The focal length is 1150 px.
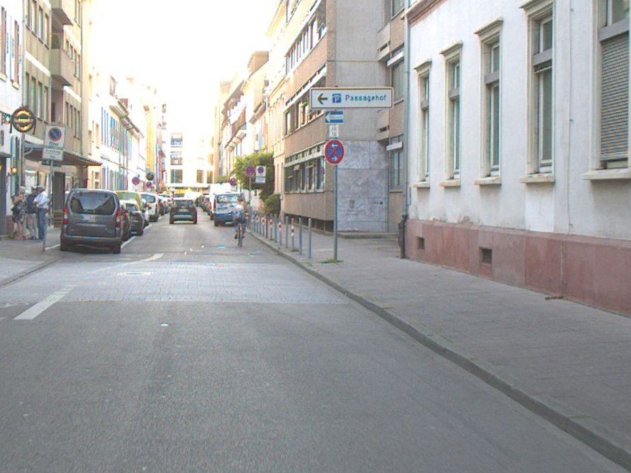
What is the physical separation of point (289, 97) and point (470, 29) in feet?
134

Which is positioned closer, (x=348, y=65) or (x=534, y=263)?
(x=534, y=263)

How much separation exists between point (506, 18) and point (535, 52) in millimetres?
1651

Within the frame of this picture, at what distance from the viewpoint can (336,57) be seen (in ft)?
152

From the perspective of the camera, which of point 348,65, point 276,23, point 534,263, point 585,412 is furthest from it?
point 276,23

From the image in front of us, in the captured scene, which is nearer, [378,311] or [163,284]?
[378,311]

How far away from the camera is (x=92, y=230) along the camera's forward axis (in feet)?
108

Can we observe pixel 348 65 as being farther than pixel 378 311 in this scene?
Yes

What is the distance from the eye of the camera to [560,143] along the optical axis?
56.3 feet

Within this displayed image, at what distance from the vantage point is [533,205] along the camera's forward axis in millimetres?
18461

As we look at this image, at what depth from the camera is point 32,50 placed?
43000mm

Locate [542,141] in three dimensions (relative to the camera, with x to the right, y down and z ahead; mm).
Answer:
(3596, -1455, 18512)

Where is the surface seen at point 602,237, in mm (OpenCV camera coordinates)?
(3758, 3, 15363)

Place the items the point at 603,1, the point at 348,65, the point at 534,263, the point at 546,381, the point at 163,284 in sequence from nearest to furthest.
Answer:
the point at 546,381 → the point at 603,1 → the point at 534,263 → the point at 163,284 → the point at 348,65

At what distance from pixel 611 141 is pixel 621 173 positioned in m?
0.96

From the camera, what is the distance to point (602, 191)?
1540cm

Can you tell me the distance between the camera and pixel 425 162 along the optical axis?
27.5 meters

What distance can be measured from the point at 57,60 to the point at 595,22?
1449 inches

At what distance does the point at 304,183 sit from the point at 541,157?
38.2m

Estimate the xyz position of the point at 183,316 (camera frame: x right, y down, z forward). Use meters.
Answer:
(-1.76, 1.01, 15.18)

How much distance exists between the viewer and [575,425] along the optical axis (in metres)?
8.28

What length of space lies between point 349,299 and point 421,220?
9126 mm

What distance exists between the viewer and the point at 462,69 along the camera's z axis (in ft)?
75.7
